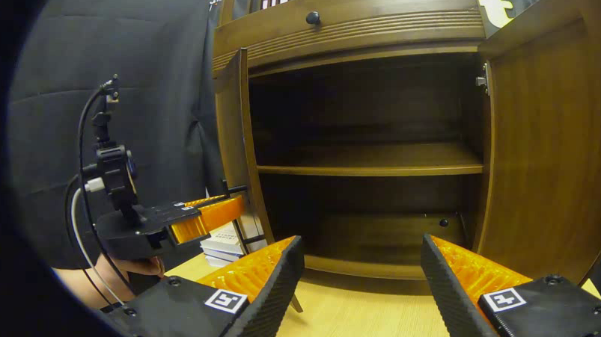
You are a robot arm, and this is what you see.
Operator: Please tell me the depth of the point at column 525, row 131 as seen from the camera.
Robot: Roughly 162mm.
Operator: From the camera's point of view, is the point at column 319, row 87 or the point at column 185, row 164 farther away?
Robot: The point at column 185, row 164 is the more distant one.
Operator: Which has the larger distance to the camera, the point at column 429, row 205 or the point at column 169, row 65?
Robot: The point at column 169, row 65, I'd say.
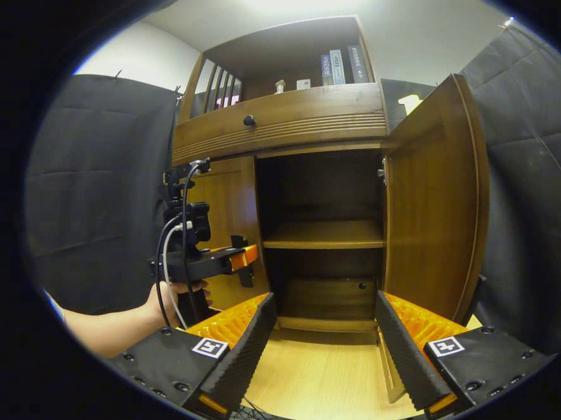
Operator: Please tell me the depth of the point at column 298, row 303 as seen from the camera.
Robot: Roughly 641mm.
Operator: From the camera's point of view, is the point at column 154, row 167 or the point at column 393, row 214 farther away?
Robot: The point at column 154, row 167 is the more distant one.
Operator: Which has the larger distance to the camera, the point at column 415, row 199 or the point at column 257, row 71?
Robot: The point at column 257, row 71, I'd say.
